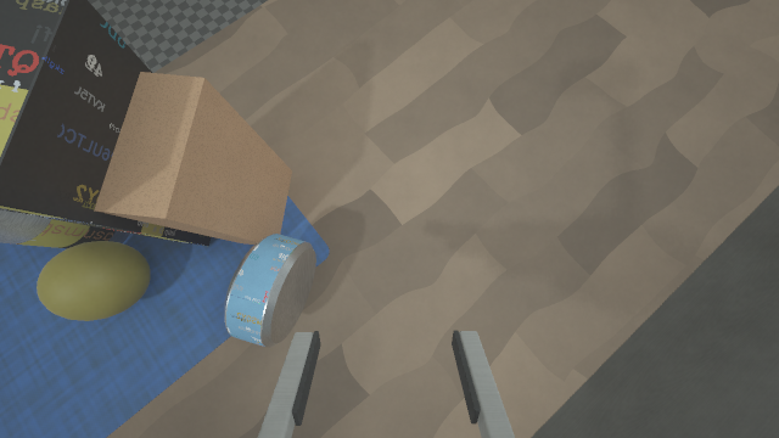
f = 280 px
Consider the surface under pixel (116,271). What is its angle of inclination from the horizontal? about 63 deg
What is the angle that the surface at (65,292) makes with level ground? about 21 deg
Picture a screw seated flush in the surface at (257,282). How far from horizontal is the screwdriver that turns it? about 82 deg
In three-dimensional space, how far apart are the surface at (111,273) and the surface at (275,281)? about 149 mm
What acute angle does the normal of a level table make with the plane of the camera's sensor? about 78 deg
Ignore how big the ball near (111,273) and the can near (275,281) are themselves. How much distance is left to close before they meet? about 102 mm
